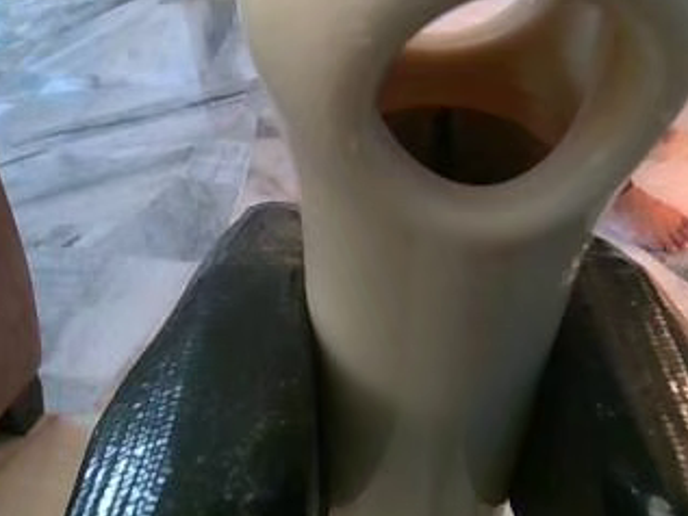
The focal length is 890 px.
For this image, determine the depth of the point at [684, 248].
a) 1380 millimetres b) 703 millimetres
a
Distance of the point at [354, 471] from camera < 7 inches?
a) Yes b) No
a
